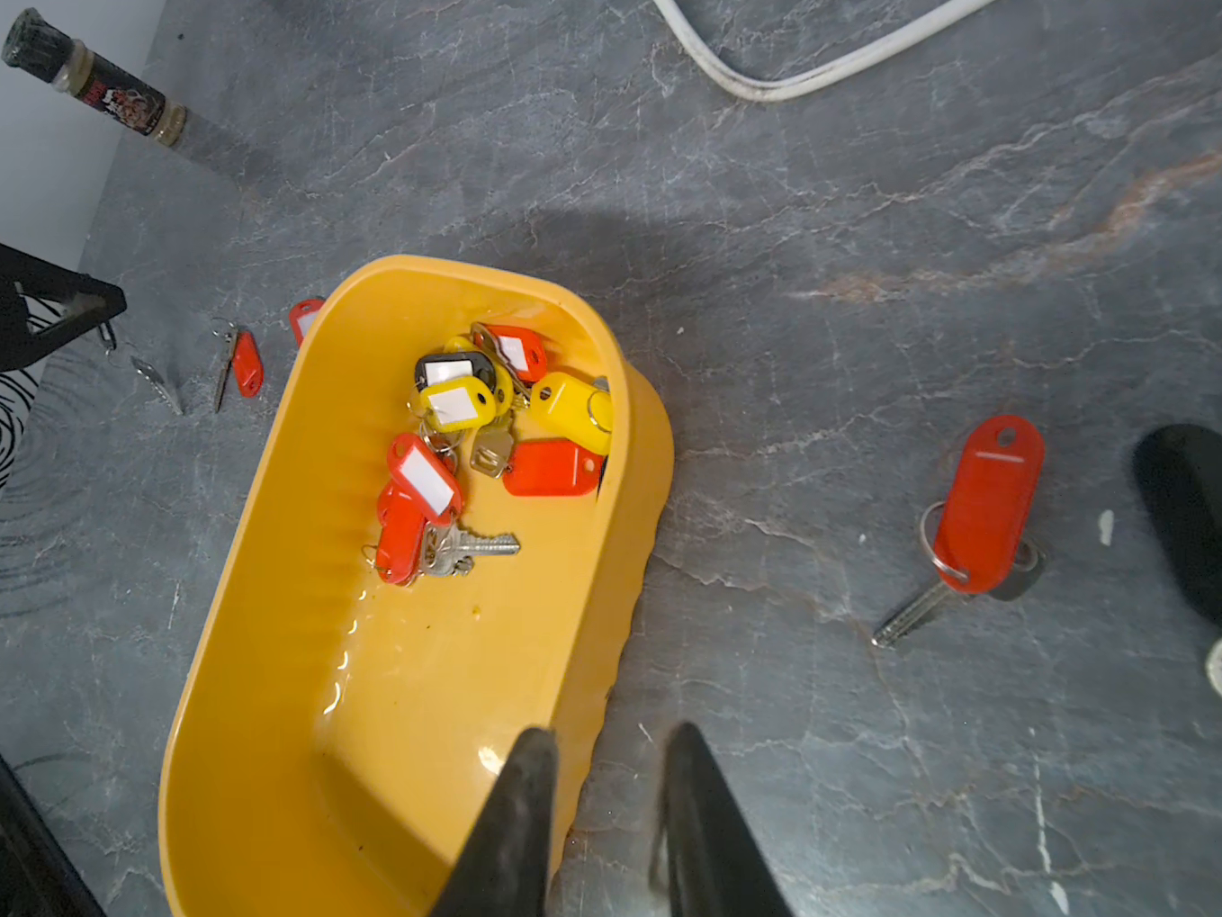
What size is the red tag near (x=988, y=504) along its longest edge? 1.9 inches
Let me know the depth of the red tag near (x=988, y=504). 6.6 inches
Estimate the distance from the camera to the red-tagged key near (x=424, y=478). 10.8 inches
